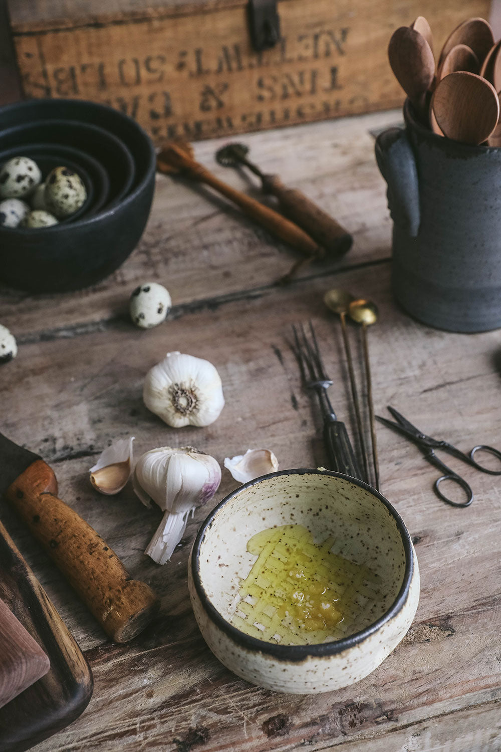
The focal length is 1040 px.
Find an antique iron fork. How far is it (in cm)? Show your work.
Pixel: (320, 387)
Edge pixels: (298, 326), (358, 479)
Span in the image = √((358 - 298)² + (479 - 326)²) = 164 px
True span ≈ 11.1 cm
Depth = focal length × true span / span in the image = 1040 × 11.1 / 164 = 70.4 cm
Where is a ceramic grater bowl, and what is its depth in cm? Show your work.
Pixel: (353, 541)
Edge pixels: (191, 591), (416, 564)
Span in the image = √((416 - 191)² + (591 - 564)²) = 227 px
True span ≈ 12.7 cm
Depth = focal length × true span / span in the image = 1040 × 12.7 / 227 = 58.2 cm
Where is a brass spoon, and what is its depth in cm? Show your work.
Pixel: (340, 308)
Edge pixels: (335, 287), (368, 481)
Span in the image = √((368 - 335)² + (481 - 287)²) = 197 px
True span ≈ 14.6 cm
Depth = focal length × true span / span in the image = 1040 × 14.6 / 197 = 77.1 cm
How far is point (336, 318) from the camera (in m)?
0.78
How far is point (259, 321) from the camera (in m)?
0.78
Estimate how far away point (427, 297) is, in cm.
74.6
